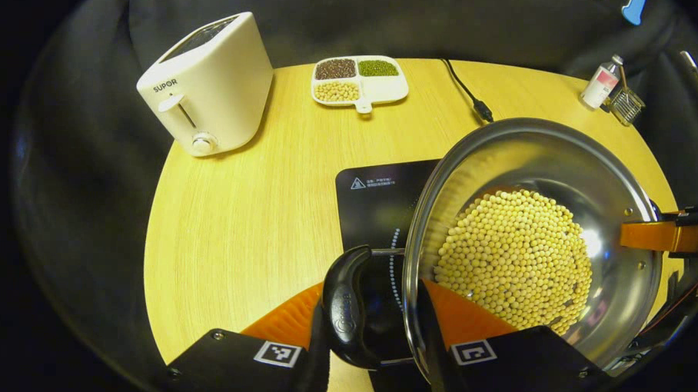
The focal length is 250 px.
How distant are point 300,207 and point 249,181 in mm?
78

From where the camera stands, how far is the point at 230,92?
8.81 inches

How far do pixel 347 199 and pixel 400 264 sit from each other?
0.077 m

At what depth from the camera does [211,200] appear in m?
0.271

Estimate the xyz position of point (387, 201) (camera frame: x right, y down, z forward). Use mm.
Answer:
(33, 6, 210)

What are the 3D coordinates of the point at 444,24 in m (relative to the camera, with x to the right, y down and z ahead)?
(0.168, -0.357, 0.320)

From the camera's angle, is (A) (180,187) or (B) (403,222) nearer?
(B) (403,222)

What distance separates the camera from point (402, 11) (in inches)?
11.86

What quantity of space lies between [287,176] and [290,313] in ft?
0.676

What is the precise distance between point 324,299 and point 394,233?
98 millimetres

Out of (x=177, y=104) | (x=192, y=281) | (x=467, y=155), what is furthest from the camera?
(x=192, y=281)

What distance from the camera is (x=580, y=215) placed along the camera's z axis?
16.2cm

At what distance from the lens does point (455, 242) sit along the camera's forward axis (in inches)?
6.92

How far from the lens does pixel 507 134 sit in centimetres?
14.2

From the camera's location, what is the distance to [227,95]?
22.3cm

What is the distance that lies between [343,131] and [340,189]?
13.2 cm

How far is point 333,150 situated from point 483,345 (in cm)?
27.9

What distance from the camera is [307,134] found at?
0.315 meters

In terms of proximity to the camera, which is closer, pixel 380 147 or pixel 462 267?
pixel 462 267

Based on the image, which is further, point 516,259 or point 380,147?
point 380,147

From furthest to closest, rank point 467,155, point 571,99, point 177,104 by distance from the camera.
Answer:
point 571,99
point 177,104
point 467,155

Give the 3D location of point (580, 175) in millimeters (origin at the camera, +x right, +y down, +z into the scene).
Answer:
(215, -16, 153)

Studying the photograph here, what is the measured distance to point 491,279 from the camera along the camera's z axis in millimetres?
160
